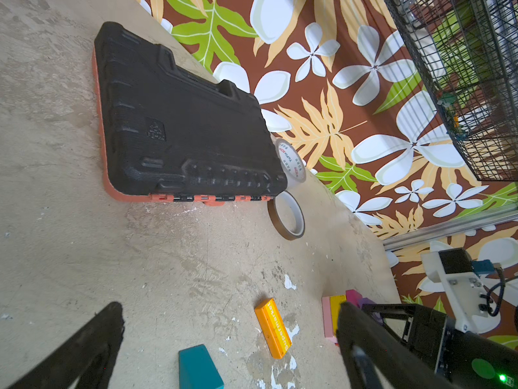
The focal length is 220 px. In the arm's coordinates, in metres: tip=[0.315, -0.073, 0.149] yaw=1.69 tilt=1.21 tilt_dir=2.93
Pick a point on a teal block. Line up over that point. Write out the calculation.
Teal block: pixel (200, 376)
Spot straight below the gripper: (118, 339)
Gap right in the image ≈ 0.070 m
Gap up in the image ≈ -0.024 m
Image right, in the arm's axes = (cos(yaw), sin(yaw)) = (cos(1.69), sin(1.69)) = (-0.119, 0.993)
Image up, in the arm's axes = (-sin(yaw), cos(yaw)) = (-0.993, -0.119)
Move = gap right · image right + gap up · image up = 0.070 · (-0.119, 0.993) + (-0.024) · (-0.993, -0.119) = (0.016, 0.072) m
New position = tip + move = (0.315, -0.073) + (0.016, 0.072) = (0.331, -0.001) m
Distance to move = √(0.016² + 0.072²) = 0.074 m
Already lined up (within 0.02 m)? 0.074 ≥ 0.02, so no
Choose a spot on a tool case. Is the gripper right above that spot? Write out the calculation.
Tool case: pixel (187, 147)
Spot straight below the gripper: (118, 339)
Gap right in the image ≈ 0.006 m
Gap up in the image ≈ 0.162 m
Image right, in the arm's axes = (cos(yaw), sin(yaw)) = (cos(1.69), sin(1.69)) = (-0.119, 0.993)
Image up, in the arm's axes = (-sin(yaw), cos(yaw)) = (-0.993, -0.119)
Move = gap right · image right + gap up · image up = 0.006 · (-0.119, 0.993) + 0.162 · (-0.993, -0.119) = (-0.162, -0.013) m
New position = tip + move = (0.315, -0.073) + (-0.162, -0.013) = (0.153, -0.086) m
Distance to move = √((-0.162)² + (-0.013)²) = 0.163 m
Lined up (within 0.02 m)? 0.163 ≥ 0.02, so no
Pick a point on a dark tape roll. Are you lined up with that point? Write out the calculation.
Dark tape roll: pixel (291, 234)
Spot straight below the gripper: (118, 339)
Gap right in the image ≈ 0.245 m
Gap up in the image ≈ 0.153 m
Image right, in the arm's axes = (cos(yaw), sin(yaw)) = (cos(1.69), sin(1.69)) = (-0.119, 0.993)
Image up, in the arm's axes = (-sin(yaw), cos(yaw)) = (-0.993, -0.119)
Move = gap right · image right + gap up · image up = 0.245 · (-0.119, 0.993) + 0.153 · (-0.993, -0.119) = (-0.181, 0.225) m
New position = tip + move = (0.315, -0.073) + (-0.181, 0.225) = (0.134, 0.152) m
Distance to move = √((-0.181)² + 0.225²) = 0.289 m
Lined up (within 0.02 m)? 0.289 ≥ 0.02, so no
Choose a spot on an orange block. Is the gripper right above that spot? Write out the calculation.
Orange block: pixel (269, 318)
Spot straight below the gripper: (118, 339)
Gap right in the image ≈ 0.171 m
Gap up in the image ≈ 0.025 m
Image right, in the arm's axes = (cos(yaw), sin(yaw)) = (cos(1.69), sin(1.69)) = (-0.119, 0.993)
Image up, in the arm's axes = (-sin(yaw), cos(yaw)) = (-0.993, -0.119)
Move = gap right · image right + gap up · image up = 0.171 · (-0.119, 0.993) + 0.025 · (-0.993, -0.119) = (-0.045, 0.167) m
New position = tip + move = (0.315, -0.073) + (-0.045, 0.167) = (0.270, 0.094) m
Distance to move = √((-0.045)² + 0.167²) = 0.173 m
Lined up (within 0.02 m)? 0.173 ≥ 0.02, so no
